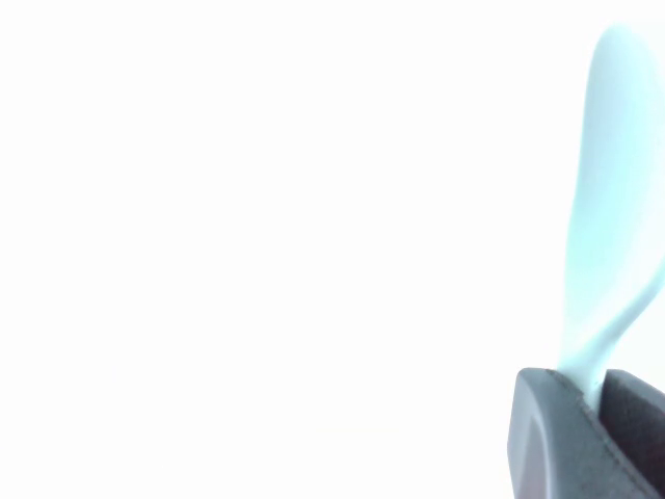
- Quick one: depth of the surface at (558,449)?
A: 8.4 cm B: 14.4 cm
- A
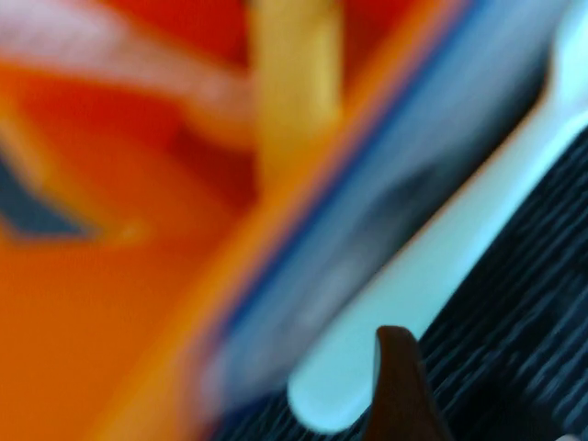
- Quick one: depth of the surface at (469,382)?
A: 28.0 cm B: 10.1 cm C: 46.4 cm D: 16.8 cm
- D
